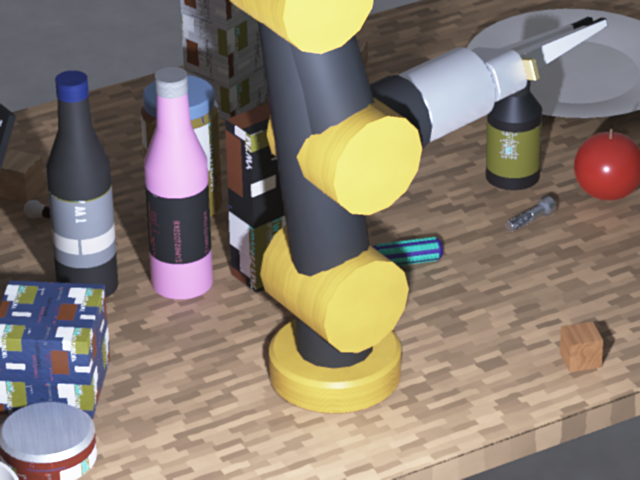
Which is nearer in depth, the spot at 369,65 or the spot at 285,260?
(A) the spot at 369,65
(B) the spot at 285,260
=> B
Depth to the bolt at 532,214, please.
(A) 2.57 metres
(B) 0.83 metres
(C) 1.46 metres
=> A
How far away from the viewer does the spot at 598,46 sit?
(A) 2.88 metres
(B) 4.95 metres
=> A
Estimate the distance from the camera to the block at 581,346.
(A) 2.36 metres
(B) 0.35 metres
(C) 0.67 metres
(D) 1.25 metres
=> A
